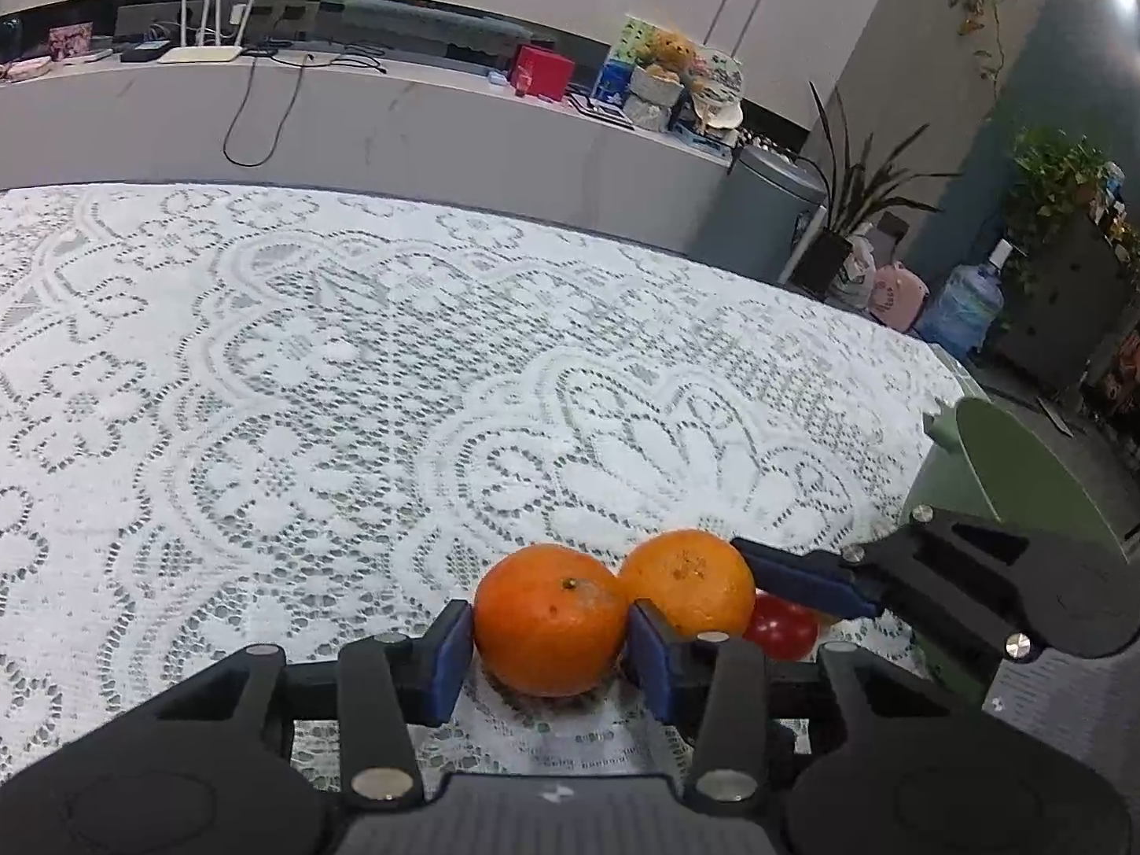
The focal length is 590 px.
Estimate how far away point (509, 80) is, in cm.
130.4
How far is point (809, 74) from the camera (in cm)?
142.4
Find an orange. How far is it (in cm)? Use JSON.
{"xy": [551, 610], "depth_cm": 14.2}
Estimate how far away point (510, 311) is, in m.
0.313
